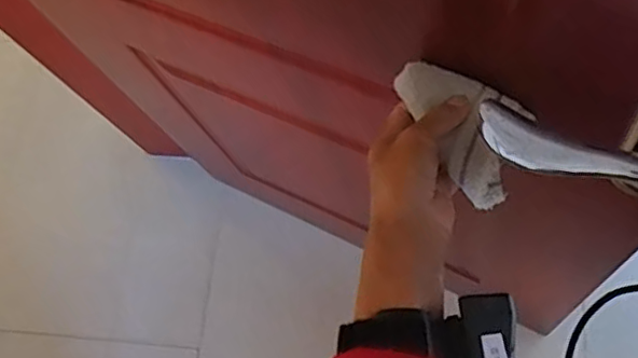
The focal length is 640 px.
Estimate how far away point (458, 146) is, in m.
0.45
